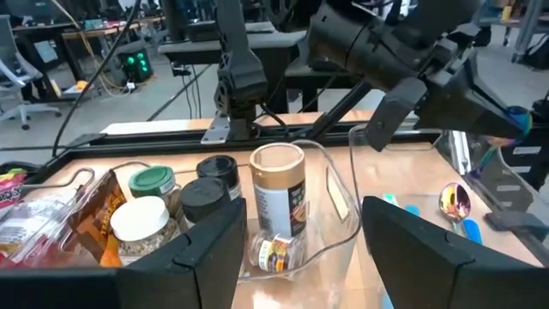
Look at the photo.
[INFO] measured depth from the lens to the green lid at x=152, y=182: 27.7 cm
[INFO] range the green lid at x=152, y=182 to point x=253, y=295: 15.3 cm
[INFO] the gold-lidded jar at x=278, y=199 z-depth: 28.7 cm
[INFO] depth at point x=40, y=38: 345.5 cm
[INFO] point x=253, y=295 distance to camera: 28.0 cm
